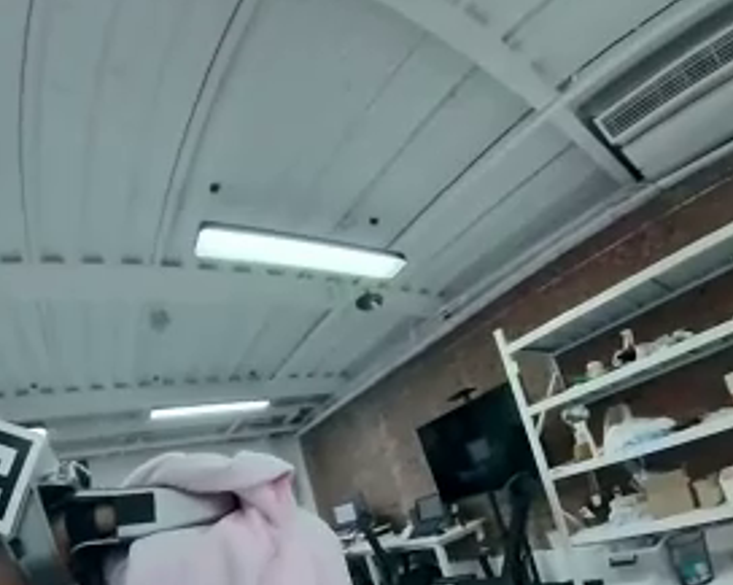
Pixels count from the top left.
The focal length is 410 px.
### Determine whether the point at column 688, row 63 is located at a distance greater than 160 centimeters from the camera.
yep

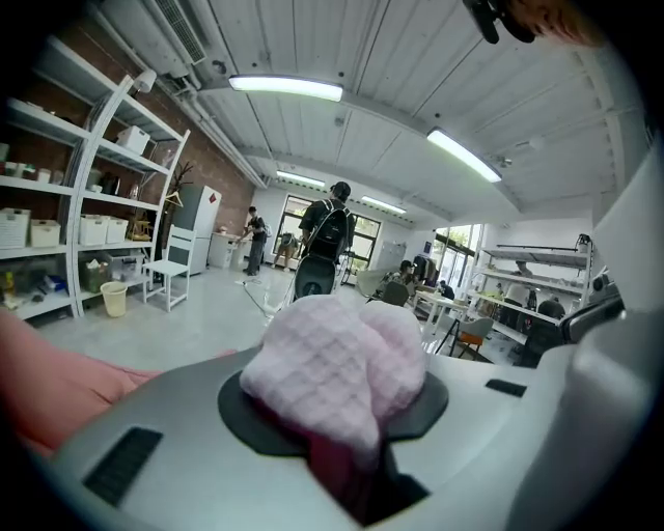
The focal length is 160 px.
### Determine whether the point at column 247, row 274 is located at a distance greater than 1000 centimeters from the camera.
nope

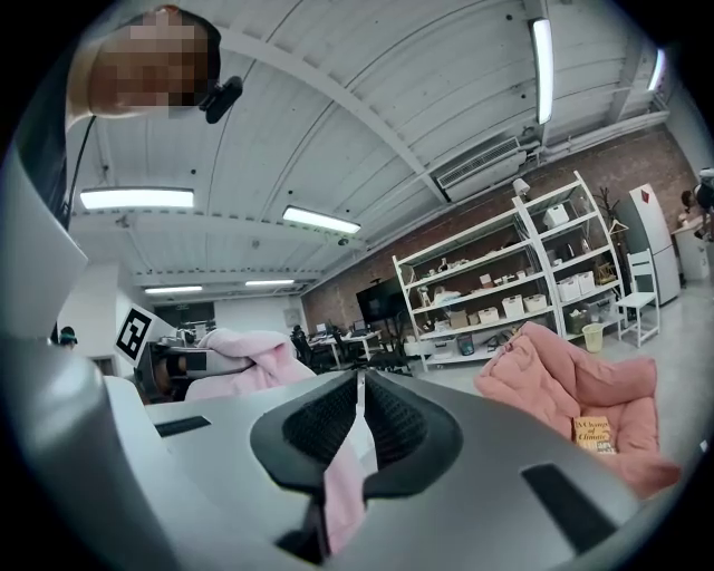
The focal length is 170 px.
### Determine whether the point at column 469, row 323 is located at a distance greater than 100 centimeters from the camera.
yep

